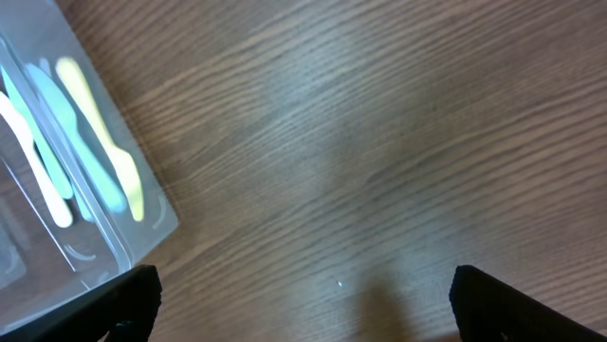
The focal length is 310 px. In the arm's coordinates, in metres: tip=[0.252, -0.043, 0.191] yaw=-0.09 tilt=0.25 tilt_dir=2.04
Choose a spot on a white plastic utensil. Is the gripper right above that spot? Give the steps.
White plastic utensil: pixel (60, 212)
Going straight down, the gripper lands at: (330, 161)
Offset right in the picture ≈ -0.299 m
Offset up in the picture ≈ -0.066 m
Picture right, in the arm's axes = (cos(yaw), sin(yaw)) = (cos(-0.09), sin(-0.09)) = (0.996, -0.090)
Picture up, in the arm's axes = (-sin(yaw), cos(yaw)) = (0.090, 0.996)
Move = offset right × picture right + offset up × picture up = -0.299 × (0.996, -0.090) + (-0.066) × (0.090, 0.996) = (-0.304, -0.039) m
New position = tip + move = (0.252, -0.043) + (-0.304, -0.039) = (-0.052, -0.082) m
Length of the move = √((-0.304)² + (-0.039)²) = 0.306 m
Lined up (within 0.02 m)? 0.306 ≥ 0.02, so no
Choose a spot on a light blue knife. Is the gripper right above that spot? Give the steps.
Light blue knife: pixel (62, 109)
Going straight down, the gripper lands at: (330, 161)
Offset right in the picture ≈ -0.277 m
Offset up in the picture ≈ 0.046 m
Picture right, in the arm's axes = (cos(yaw), sin(yaw)) = (cos(-0.09), sin(-0.09)) = (0.996, -0.090)
Picture up, in the arm's axes = (-sin(yaw), cos(yaw)) = (0.090, 0.996)
Move = offset right × picture right + offset up × picture up = -0.277 × (0.996, -0.090) + 0.046 × (0.090, 0.996) = (-0.272, 0.071) m
New position = tip + move = (0.252, -0.043) + (-0.272, 0.071) = (-0.020, 0.028) m
Length of the move = √((-0.272)² + 0.071²) = 0.281 m
Lined up (within 0.02 m)? 0.281 ≥ 0.02, so no
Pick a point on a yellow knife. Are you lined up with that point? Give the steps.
Yellow knife: pixel (70, 74)
Going straight down, the gripper lands at: (330, 161)
Offset right in the picture ≈ -0.255 m
Offset up in the picture ≈ 0.080 m
Picture right, in the arm's axes = (cos(yaw), sin(yaw)) = (cos(-0.09), sin(-0.09)) = (0.996, -0.090)
Picture up, in the arm's axes = (-sin(yaw), cos(yaw)) = (0.090, 0.996)
Move = offset right × picture right + offset up × picture up = -0.255 × (0.996, -0.090) + 0.080 × (0.090, 0.996) = (-0.247, 0.103) m
New position = tip + move = (0.252, -0.043) + (-0.247, 0.103) = (0.005, 0.060) m
Length of the move = √((-0.247)² + 0.103²) = 0.268 m
Lined up (within 0.02 m)? 0.268 ≥ 0.02, so no
